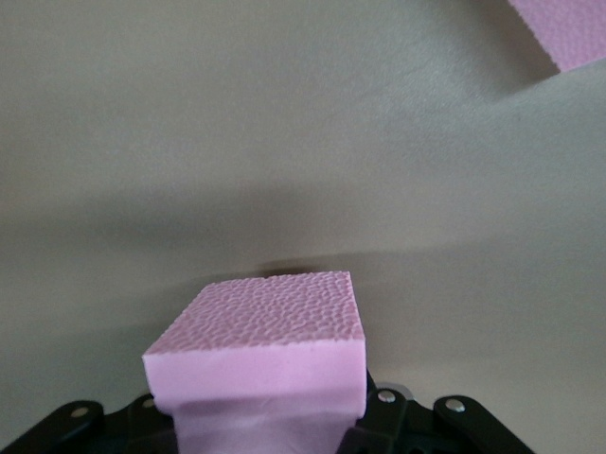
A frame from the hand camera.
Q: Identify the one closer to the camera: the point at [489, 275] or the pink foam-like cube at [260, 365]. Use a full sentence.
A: Checking the point at [489, 275] against the pink foam-like cube at [260, 365], the one with less depth is the pink foam-like cube at [260, 365].
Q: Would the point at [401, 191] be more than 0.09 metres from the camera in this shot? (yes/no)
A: Yes
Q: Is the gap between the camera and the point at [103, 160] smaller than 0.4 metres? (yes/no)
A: Yes
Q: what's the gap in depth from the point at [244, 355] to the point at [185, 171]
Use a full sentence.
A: How much farther the point at [185, 171] is than the point at [244, 355] from the camera: 0.084 metres.
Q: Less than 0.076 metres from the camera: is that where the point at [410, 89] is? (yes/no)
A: No
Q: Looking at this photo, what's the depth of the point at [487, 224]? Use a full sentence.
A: The camera sees the point at [487, 224] at a depth of 0.177 metres.
